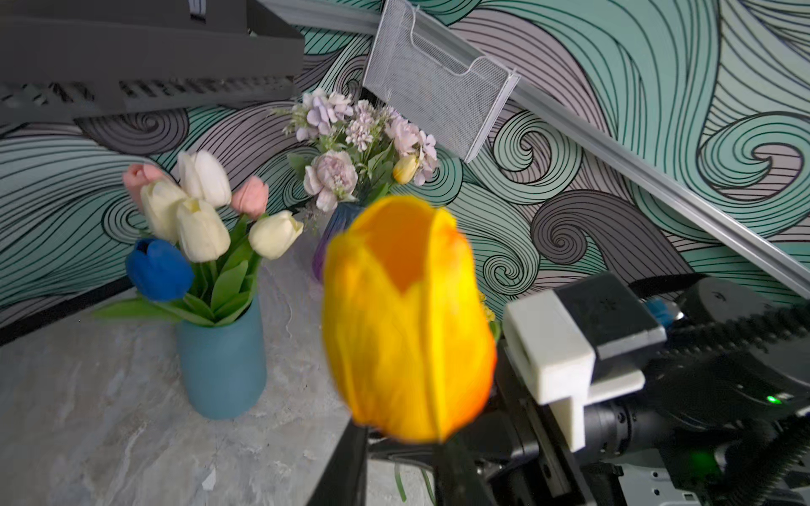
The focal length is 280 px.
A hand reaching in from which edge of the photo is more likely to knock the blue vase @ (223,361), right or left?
left

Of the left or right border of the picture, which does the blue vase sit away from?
right

